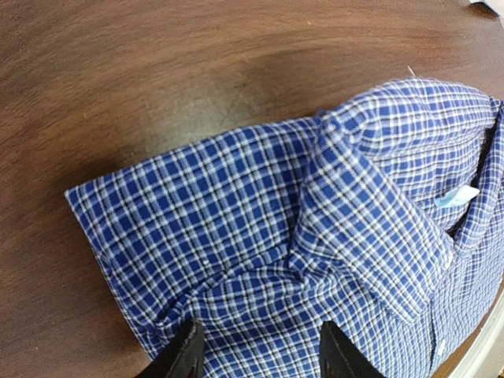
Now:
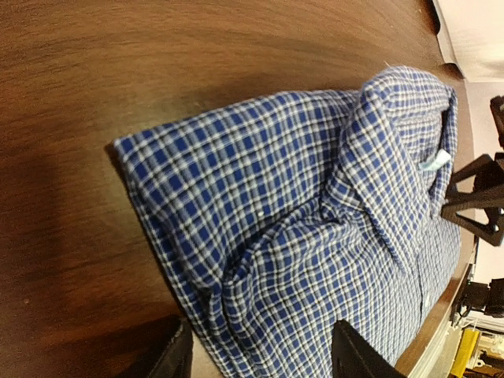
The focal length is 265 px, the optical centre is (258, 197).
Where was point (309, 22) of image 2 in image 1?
[255, 10]
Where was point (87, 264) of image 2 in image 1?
[71, 318]
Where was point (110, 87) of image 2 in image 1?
[47, 172]
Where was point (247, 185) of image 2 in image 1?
[186, 235]
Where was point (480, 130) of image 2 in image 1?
out of view
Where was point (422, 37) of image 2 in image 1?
out of view
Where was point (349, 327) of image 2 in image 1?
on the gripper
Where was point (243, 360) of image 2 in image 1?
out of view
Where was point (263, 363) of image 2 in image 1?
out of view
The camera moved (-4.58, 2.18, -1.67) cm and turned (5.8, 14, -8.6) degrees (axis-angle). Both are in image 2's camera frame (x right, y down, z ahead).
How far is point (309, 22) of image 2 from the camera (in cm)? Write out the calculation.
In image 1: (255, 10)
Lens distortion: too large to triangulate
Estimated depth ≈ 13.2 cm
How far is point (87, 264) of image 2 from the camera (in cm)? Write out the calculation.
In image 1: (71, 318)
Lens distortion: too large to triangulate
Estimated depth ≈ 7.4 cm
